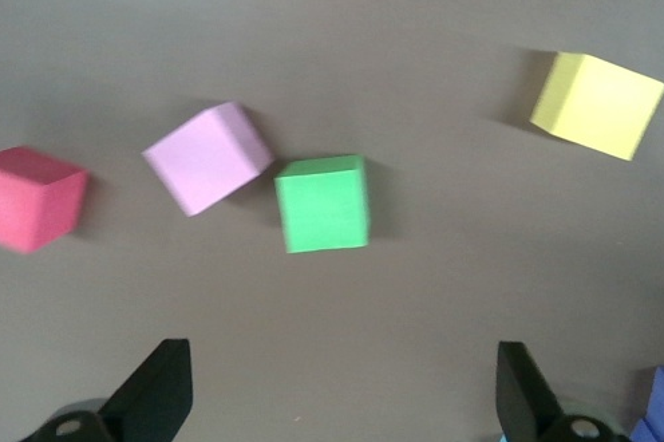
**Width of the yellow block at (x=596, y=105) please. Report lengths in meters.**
About 0.080 m.

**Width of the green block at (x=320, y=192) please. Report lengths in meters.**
About 0.066 m.

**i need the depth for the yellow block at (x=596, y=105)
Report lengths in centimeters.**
About 36.9 cm.

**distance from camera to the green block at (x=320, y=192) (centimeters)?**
About 39.2 cm.

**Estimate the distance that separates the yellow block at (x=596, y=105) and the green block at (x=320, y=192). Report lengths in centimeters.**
About 21.0 cm.

